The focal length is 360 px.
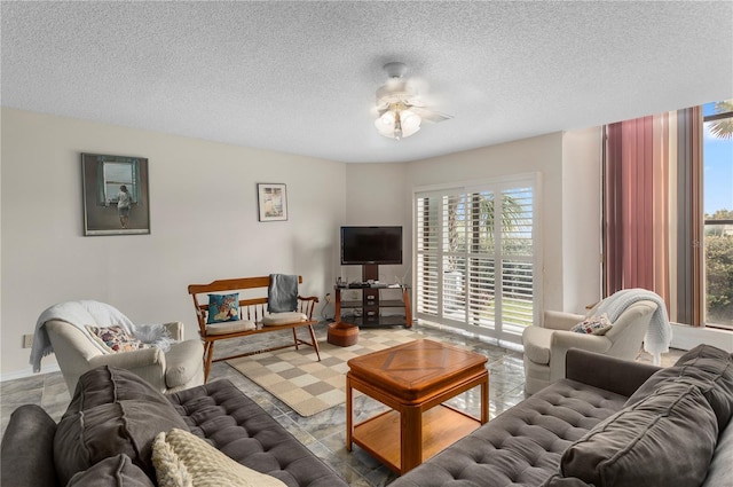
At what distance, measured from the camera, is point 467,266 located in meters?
4.66

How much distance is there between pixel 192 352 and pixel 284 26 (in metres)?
2.23

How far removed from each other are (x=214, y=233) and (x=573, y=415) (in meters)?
4.01

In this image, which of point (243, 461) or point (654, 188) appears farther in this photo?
point (654, 188)

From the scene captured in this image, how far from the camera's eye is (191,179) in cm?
421

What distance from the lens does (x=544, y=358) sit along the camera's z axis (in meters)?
2.72

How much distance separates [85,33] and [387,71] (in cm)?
174

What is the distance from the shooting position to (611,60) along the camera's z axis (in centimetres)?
229

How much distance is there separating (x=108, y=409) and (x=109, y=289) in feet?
10.5

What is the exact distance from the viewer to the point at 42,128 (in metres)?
3.34

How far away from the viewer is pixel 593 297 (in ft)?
13.9

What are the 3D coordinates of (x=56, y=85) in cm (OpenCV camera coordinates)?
(-230, -117, 268)

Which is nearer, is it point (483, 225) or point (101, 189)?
point (101, 189)

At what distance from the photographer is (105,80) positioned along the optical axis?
260cm

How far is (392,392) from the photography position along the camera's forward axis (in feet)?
6.61

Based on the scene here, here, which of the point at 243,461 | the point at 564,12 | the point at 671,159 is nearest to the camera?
the point at 243,461

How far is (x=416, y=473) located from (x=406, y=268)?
4274mm

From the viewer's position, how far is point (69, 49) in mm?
2162

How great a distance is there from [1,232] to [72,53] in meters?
2.03

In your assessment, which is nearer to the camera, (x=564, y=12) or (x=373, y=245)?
(x=564, y=12)

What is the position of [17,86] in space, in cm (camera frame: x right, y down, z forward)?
(-260, -117, 269)

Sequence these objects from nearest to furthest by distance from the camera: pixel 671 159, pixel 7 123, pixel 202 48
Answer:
pixel 202 48
pixel 7 123
pixel 671 159

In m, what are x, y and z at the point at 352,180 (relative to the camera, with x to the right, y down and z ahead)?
(-0.23, -0.99, 5.68)
